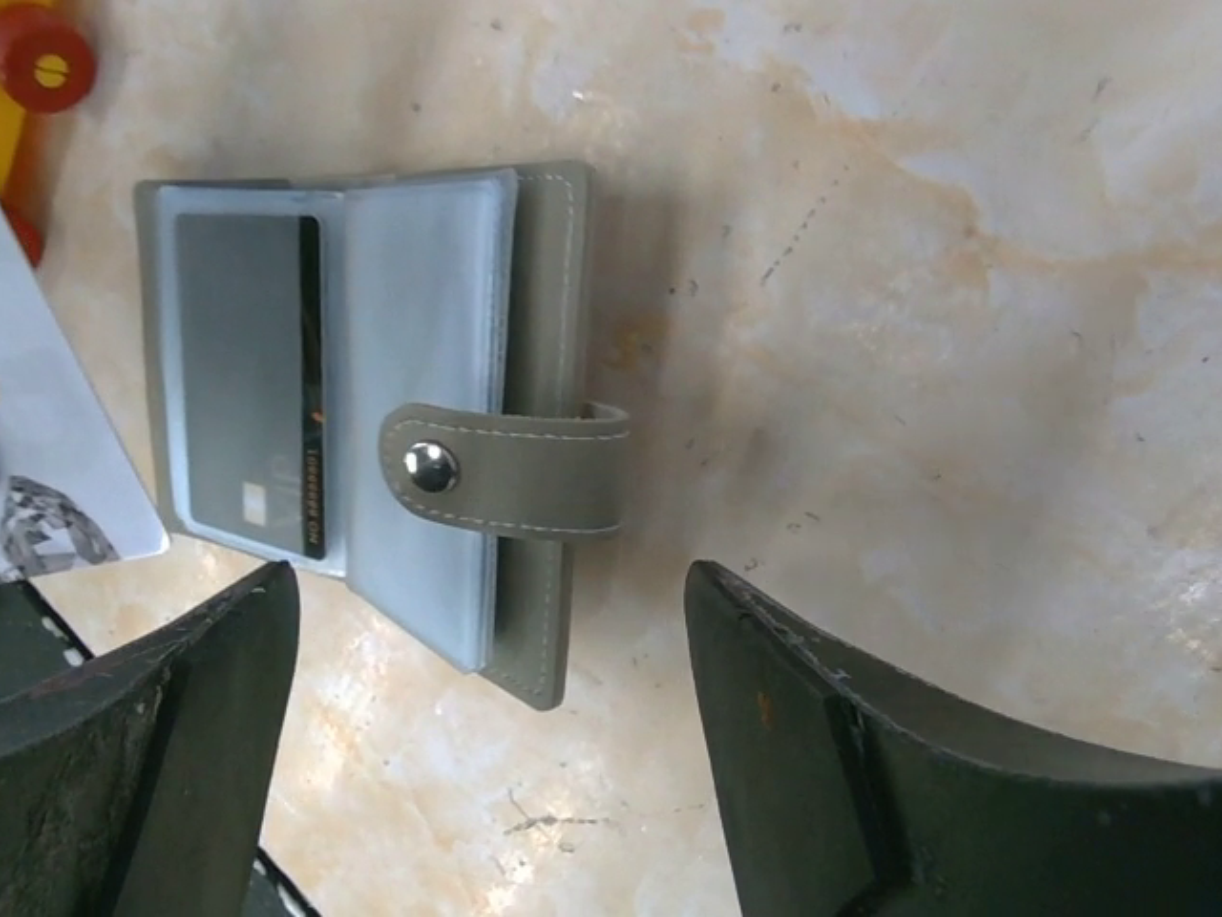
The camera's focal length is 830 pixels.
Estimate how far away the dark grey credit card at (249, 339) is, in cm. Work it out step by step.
Real span ≈ 8.5 cm
Edge pixels: (248, 215), (253, 540)
Span in the image = √((253 − 248)² + (540 − 215)²) = 325 px
Distance = focal length × real span / span in the image = 830 × 8.5 / 325 = 21.7 cm
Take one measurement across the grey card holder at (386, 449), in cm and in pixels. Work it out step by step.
Real span ≈ 9.7 cm
Edge pixels: (375, 179), (396, 620)
Span in the image = √((396 − 375)² + (620 − 179)²) = 441 px
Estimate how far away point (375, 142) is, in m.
0.20
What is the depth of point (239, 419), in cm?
21.9
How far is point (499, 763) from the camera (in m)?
0.21
